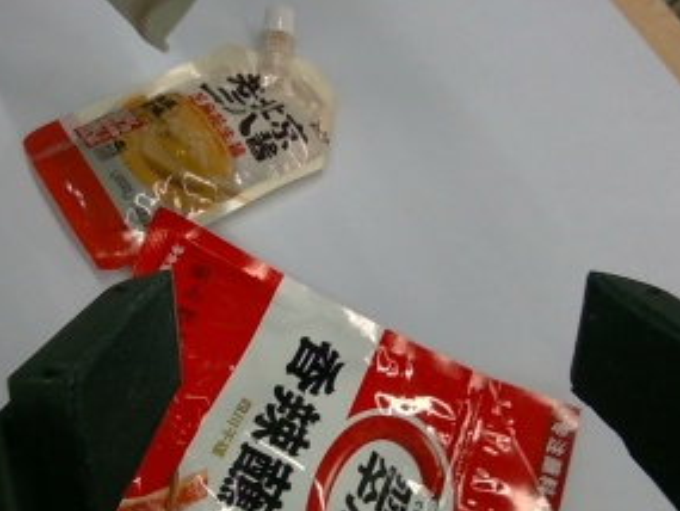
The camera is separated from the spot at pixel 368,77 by 327 millimeters.
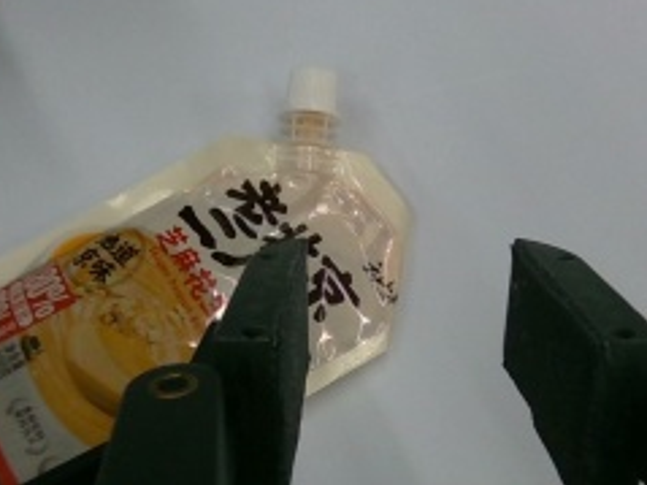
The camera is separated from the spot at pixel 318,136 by 200 millimeters.
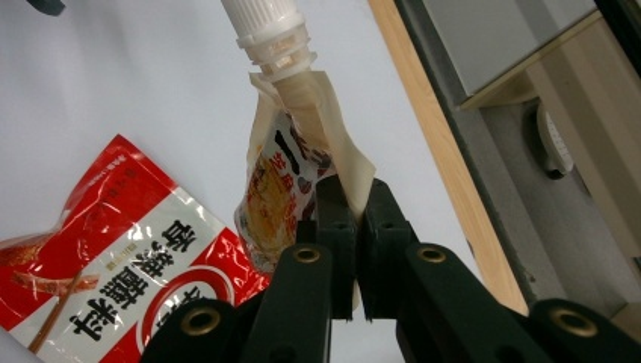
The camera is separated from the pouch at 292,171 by 123 millimeters.
